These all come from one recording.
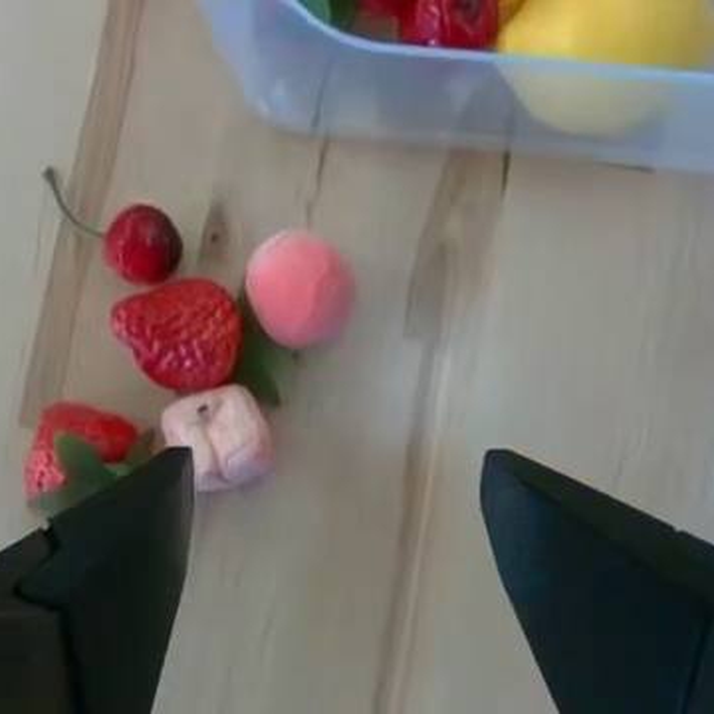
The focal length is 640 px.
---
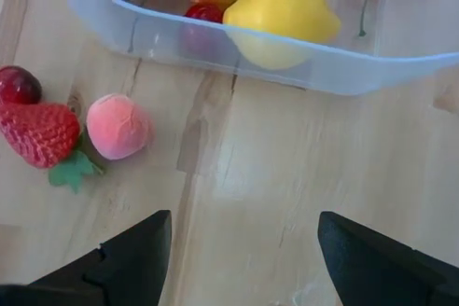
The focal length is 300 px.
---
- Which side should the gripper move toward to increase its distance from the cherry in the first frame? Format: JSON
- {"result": "right"}
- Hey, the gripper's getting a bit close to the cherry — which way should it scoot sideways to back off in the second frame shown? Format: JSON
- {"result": "right"}
